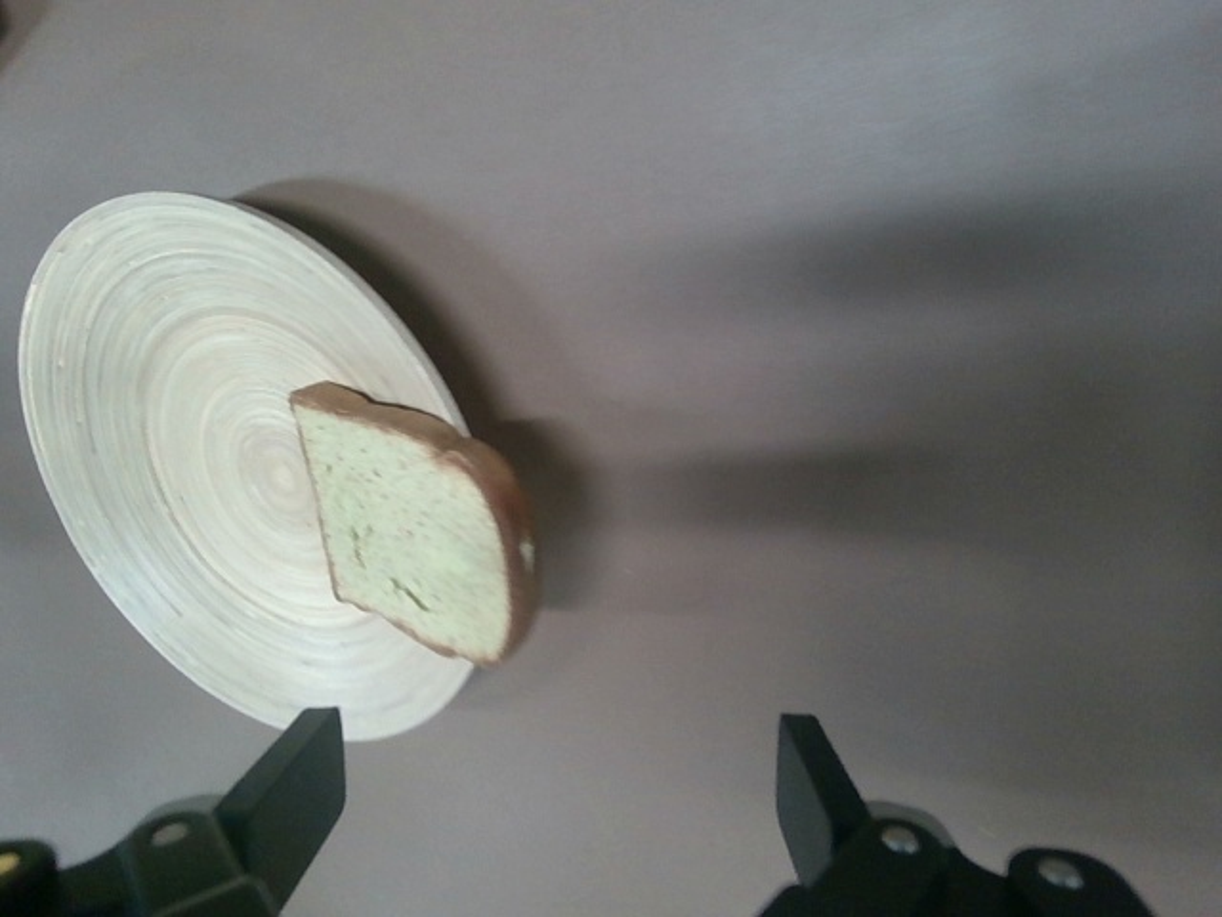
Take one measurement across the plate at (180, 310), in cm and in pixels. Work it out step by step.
Real size: about 29.6 cm
Edges: (89, 210), (427, 717)
Size in the image = sqrt((427 - 89)^2 + (717 - 210)^2) = 609 px
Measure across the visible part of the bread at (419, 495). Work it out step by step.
Real size: about 11.5 cm
Edges: (399, 407), (455, 653)
Size in the image = sqrt((455 - 399)^2 + (653 - 407)^2) = 252 px
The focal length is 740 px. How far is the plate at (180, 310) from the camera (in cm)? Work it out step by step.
Distance from the camera = focal length * real size / size in the image = 740 * 29.6 / 609 = 36.0 cm
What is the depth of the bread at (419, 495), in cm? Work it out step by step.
Distance from the camera = focal length * real size / size in the image = 740 * 11.5 / 252 = 33.8 cm
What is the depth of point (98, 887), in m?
0.100
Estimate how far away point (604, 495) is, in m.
0.346
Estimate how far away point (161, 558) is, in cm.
45.1
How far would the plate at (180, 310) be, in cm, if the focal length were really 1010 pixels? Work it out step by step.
Distance from the camera = focal length * real size / size in the image = 1010 * 29.6 / 609 = 49.1 cm
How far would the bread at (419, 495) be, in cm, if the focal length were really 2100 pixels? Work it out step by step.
Distance from the camera = focal length * real size / size in the image = 2100 * 11.5 / 252 = 95.8 cm
